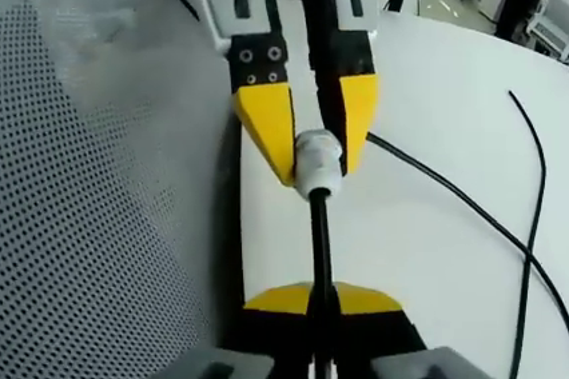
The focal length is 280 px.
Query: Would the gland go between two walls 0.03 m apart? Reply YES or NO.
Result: YES
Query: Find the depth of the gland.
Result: The camera is 0.115 m from the gland.
